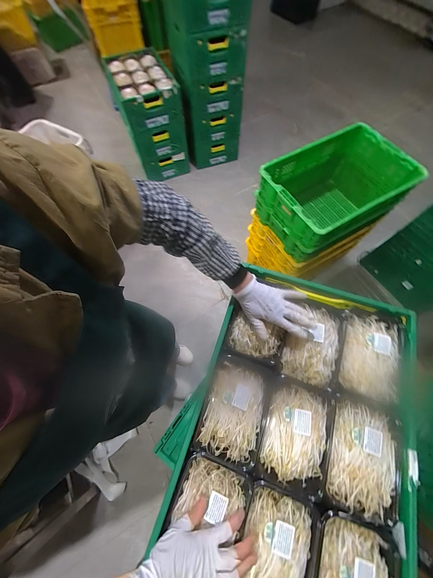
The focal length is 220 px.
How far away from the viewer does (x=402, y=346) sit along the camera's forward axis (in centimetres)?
47.1

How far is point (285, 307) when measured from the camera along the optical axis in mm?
473

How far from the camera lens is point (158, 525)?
0.35 m

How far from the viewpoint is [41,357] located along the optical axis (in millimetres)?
191

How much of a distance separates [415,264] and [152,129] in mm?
1951

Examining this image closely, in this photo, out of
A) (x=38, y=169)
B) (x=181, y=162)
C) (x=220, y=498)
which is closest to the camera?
(x=38, y=169)

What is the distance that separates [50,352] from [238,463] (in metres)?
0.38

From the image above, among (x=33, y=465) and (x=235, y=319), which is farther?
(x=235, y=319)

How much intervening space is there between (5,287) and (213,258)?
31.4 centimetres

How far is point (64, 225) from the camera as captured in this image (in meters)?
0.21

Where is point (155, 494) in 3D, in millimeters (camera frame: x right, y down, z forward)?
(-327, 1103, 1168)

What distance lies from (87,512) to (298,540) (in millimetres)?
1364

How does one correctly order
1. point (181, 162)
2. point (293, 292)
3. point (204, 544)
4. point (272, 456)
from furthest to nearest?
point (181, 162) → point (293, 292) → point (272, 456) → point (204, 544)

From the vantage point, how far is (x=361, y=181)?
1185mm

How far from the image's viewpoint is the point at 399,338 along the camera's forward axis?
0.48 metres

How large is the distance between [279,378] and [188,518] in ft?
0.90

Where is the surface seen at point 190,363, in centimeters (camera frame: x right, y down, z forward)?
(-16.9, 49.1, 144.1)

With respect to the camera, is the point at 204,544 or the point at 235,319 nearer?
the point at 204,544

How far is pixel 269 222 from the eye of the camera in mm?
1084

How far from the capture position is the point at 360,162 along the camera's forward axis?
1.13 metres

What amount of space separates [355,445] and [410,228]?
1.04 meters

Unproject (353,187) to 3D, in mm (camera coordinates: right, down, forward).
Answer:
(783, -579, 1245)

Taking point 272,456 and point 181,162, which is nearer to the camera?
point 272,456
